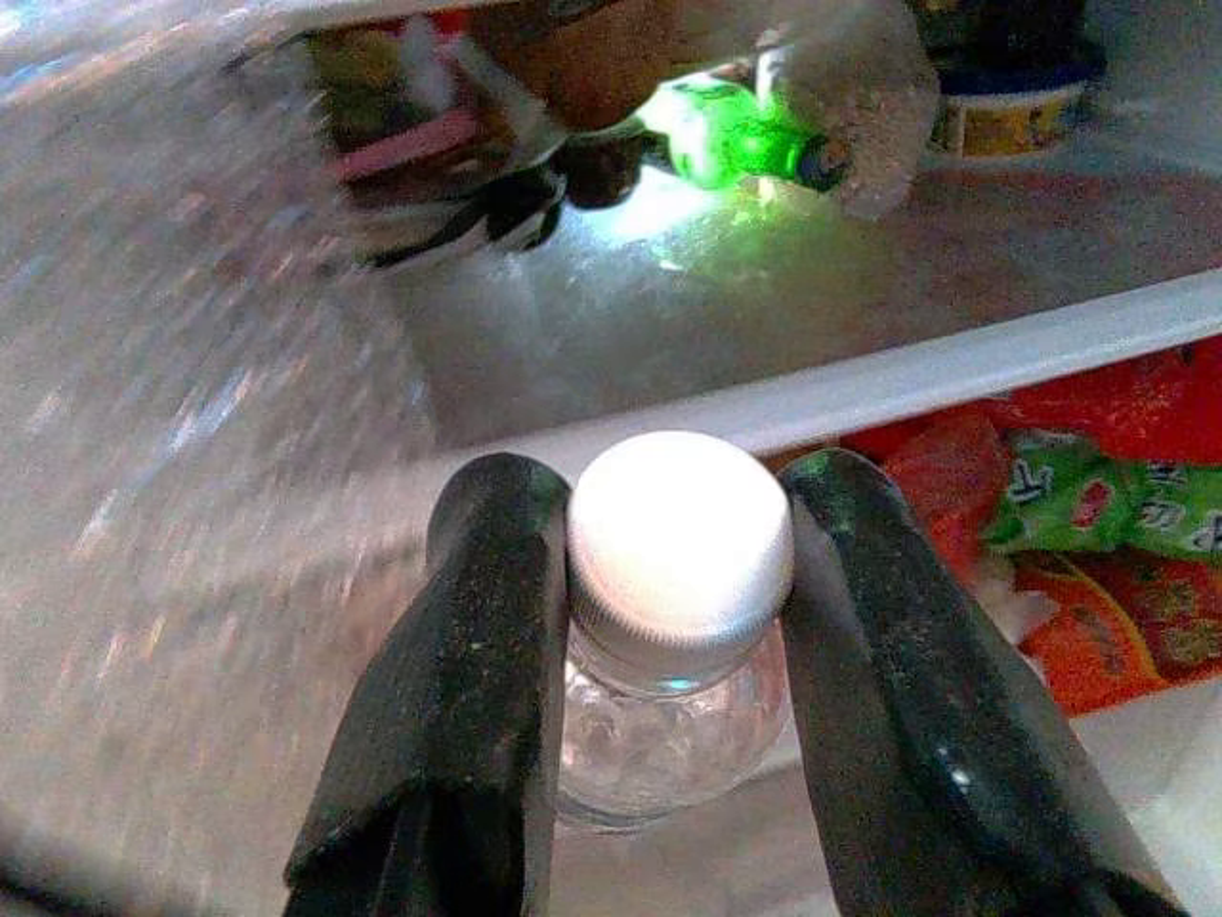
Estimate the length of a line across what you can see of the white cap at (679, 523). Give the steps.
Real span ~ 3.0 cm
Edge pixels: (679, 432), (679, 677)
Span in pixels = 677 - 432 = 245 px
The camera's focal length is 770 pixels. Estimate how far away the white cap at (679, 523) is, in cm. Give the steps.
Distance = focal length * real span / span in pixels = 770 * 3.0 / 245 = 9.4 cm
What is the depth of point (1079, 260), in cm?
38.7
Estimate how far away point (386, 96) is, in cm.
39.0
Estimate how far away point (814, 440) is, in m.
0.292
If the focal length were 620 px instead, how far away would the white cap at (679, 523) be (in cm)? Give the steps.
Distance = focal length * real span / span in pixels = 620 * 3.0 / 245 = 7.6 cm
